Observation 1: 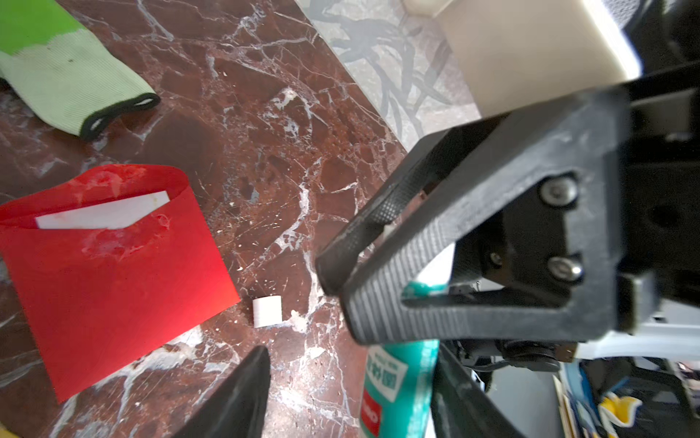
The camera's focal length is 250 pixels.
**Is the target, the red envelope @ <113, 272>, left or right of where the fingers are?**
Should be left.

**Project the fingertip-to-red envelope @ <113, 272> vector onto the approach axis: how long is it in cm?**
Estimated 7.6 cm.

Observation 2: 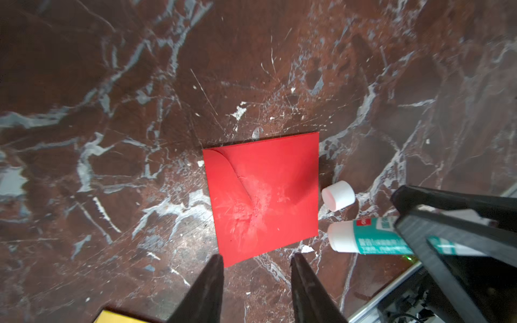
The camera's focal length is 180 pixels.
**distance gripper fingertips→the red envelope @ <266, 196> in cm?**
approx 8.0 cm

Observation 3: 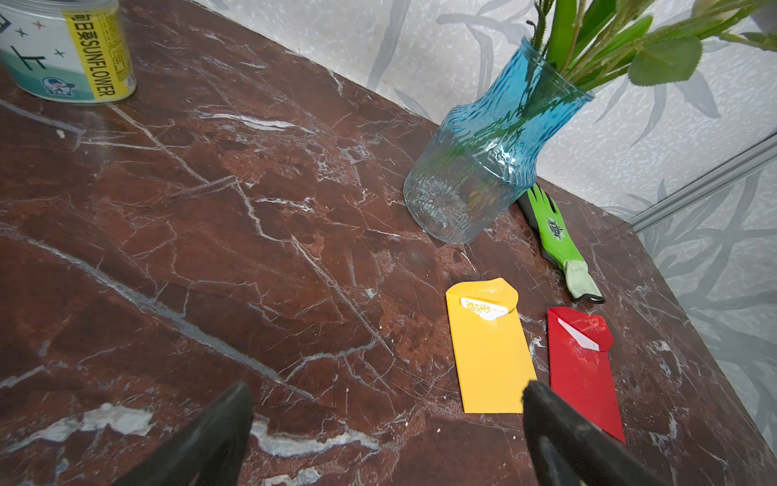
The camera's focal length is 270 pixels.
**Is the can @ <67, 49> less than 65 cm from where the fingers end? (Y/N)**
Y

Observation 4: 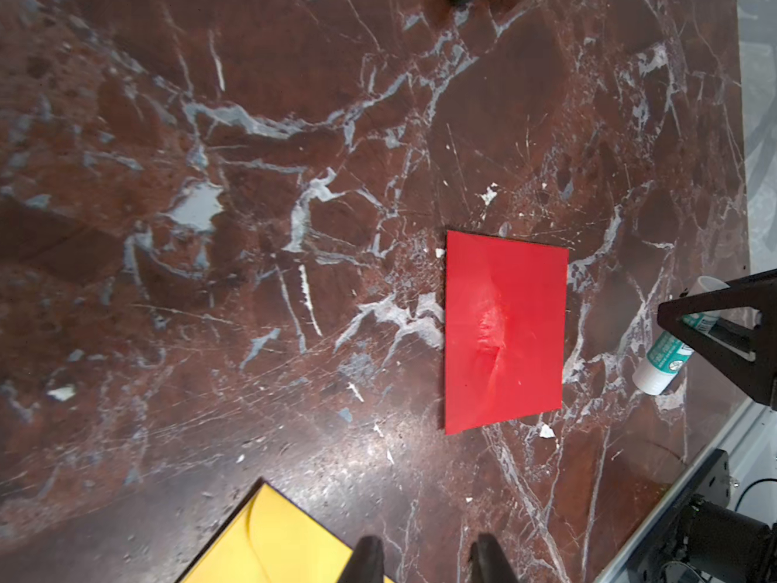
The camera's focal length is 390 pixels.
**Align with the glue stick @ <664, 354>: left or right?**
Confirmed: right.

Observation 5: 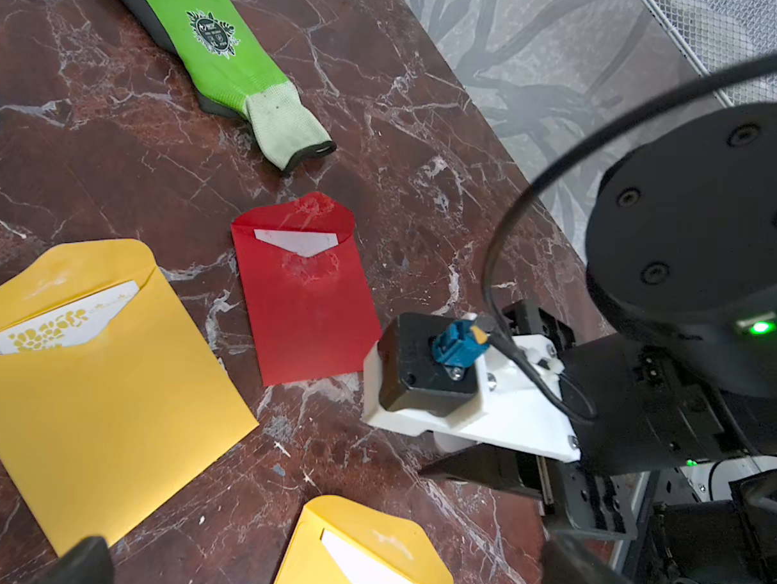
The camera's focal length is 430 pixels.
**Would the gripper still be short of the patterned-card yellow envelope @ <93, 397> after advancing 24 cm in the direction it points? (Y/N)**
N

